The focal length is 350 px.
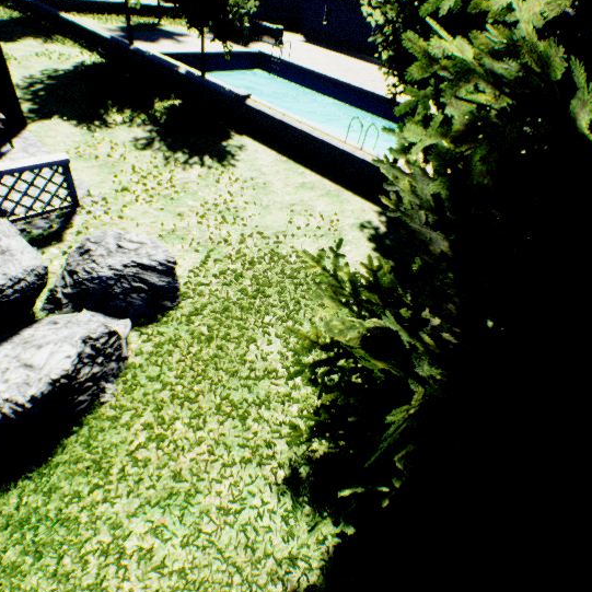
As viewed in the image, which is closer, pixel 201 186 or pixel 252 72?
pixel 201 186

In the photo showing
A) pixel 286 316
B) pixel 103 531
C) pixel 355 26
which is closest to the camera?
pixel 103 531

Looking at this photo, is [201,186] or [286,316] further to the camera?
[201,186]

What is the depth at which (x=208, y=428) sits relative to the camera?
14.0 feet

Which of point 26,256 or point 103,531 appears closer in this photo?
point 103,531

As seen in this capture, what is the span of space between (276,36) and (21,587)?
1177 inches

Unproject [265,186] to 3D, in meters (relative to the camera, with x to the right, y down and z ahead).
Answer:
(-0.80, -2.83, 8.91)

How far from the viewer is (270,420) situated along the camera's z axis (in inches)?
173

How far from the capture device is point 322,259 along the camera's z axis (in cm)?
389

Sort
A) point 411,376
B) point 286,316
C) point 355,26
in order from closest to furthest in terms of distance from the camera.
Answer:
point 411,376 < point 286,316 < point 355,26

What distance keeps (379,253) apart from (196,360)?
4.55m

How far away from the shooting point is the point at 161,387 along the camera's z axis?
14.6 feet

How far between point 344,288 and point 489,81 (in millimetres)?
2227

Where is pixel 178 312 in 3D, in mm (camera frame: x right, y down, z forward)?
(-1845, 250, 5464)

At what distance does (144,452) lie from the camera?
395 centimetres

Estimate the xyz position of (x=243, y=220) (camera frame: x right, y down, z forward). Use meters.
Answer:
(-1.16, -1.66, 7.57)

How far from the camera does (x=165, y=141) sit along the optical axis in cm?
990

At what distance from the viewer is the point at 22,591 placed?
2.98 meters

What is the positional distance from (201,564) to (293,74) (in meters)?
24.0

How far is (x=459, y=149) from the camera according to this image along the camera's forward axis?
2624 millimetres

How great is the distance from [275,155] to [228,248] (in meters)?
4.95

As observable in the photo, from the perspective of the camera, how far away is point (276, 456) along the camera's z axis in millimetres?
4134

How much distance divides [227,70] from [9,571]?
24.2 meters
